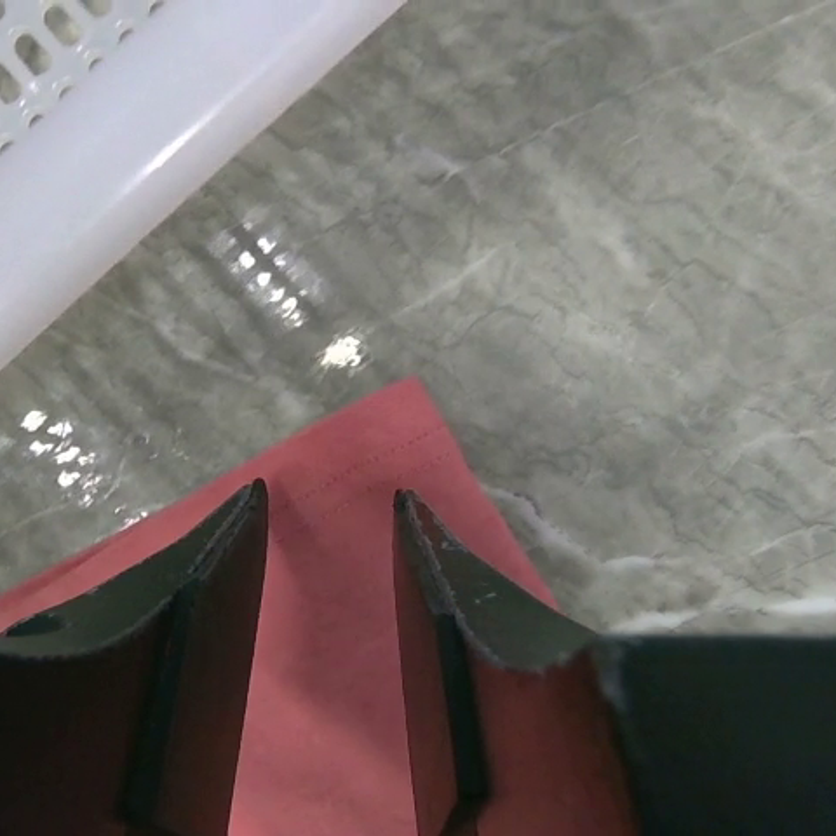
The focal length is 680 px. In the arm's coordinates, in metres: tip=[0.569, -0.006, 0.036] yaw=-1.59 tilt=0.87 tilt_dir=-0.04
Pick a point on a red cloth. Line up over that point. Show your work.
Red cloth: at (326, 756)
Spot straight below the gripper: (331, 494)
Error right in the picture ~ -0.001 m
Error up in the picture ~ -0.066 m
Picture right, in the arm's axes = (cos(yaw), sin(yaw)) = (cos(-1.59), sin(-1.59)) = (-0.019, -1.000)
Picture up, in the arm's axes = (-sin(yaw), cos(yaw)) = (1.000, -0.019)
Move = error right * picture right + error up * picture up = -0.001 * (-0.019, -1.000) + (-0.066) * (1.000, -0.019) = (-0.066, 0.002) m
Target = tip + move = (0.569, -0.006) + (-0.066, 0.002) = (0.503, -0.004) m
Length of the move = sqrt((-0.066)**2 + 0.002**2) = 0.066 m
Lined up before moving (within 0.02 m)? 0.066 >= 0.02, so no
